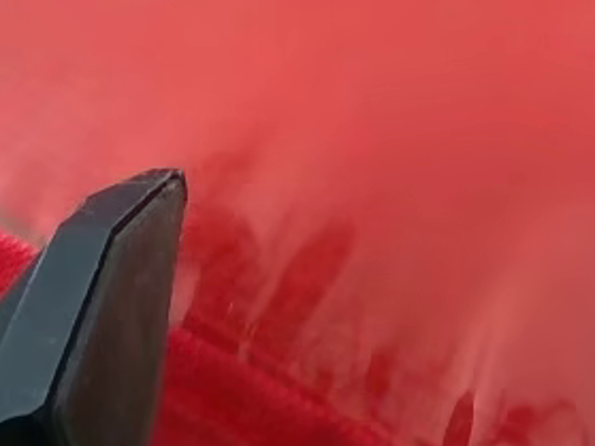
Query: Is the spot at <248, 267> less than 6 centimetres out from the lens? True or false?
Result: False.
Query: Determine the distance from the spot at <335, 105> to the spot at <497, 28>. [cm]
Result: 3.0 centimetres.
Query: What distance separates the spot at <11, 105> from the camera, in cm?
Result: 14.6 centimetres.
Query: how far away is the spot at <109, 208> from the camera in this shot
[cm]
Result: 10.7 centimetres.
Query: What distance is there between the spot at <370, 48> and the spot at <274, 229>, in cm?
Result: 3.4 centimetres.
